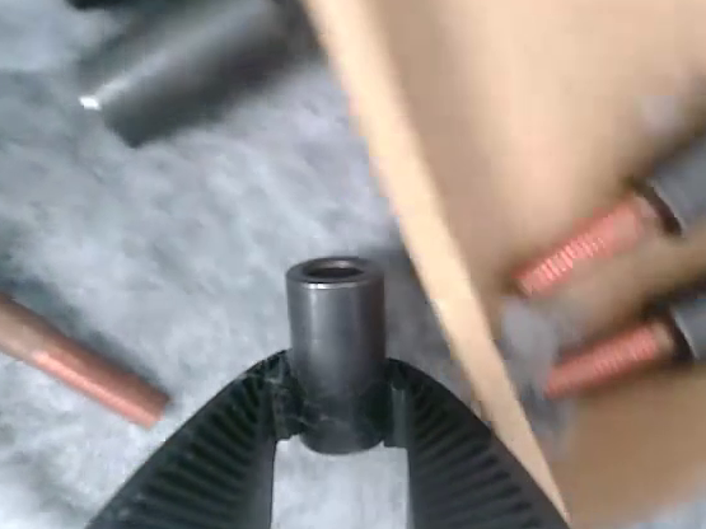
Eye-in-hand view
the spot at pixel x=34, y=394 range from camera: 13.3 cm
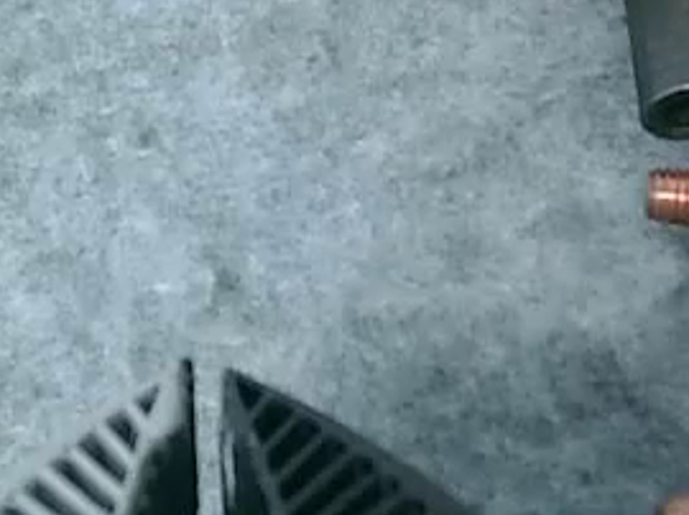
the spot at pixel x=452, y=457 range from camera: 17.0 cm
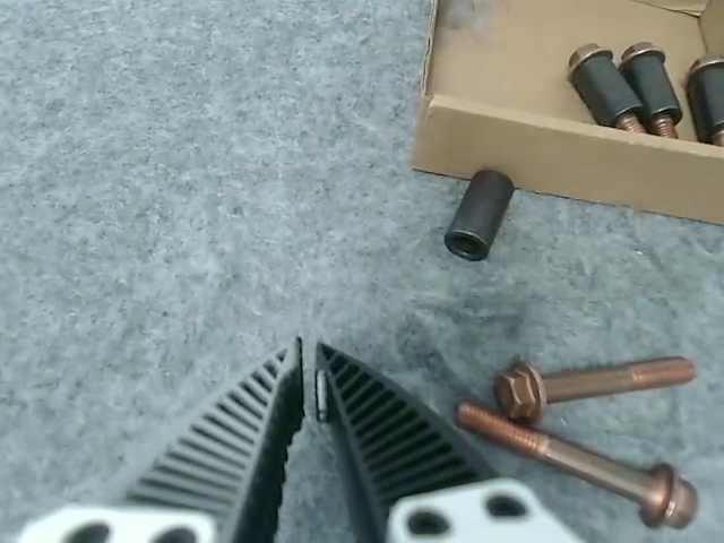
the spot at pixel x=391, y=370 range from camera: 17.8 cm
